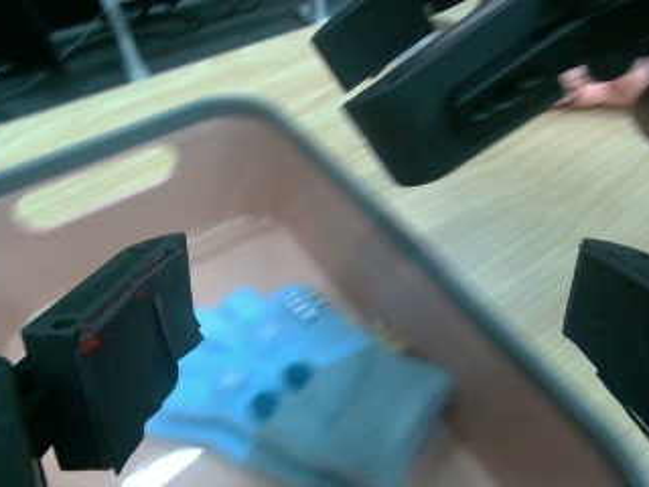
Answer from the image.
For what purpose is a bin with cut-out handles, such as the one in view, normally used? Storing and carrying items.
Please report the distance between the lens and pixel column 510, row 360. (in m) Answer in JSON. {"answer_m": 0.148}
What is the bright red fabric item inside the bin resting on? The fabric item is blue, not red.
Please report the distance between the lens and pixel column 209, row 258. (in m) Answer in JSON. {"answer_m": 0.283}
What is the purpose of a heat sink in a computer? Drawing heat away from components.
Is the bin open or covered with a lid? The bin is open at the top.
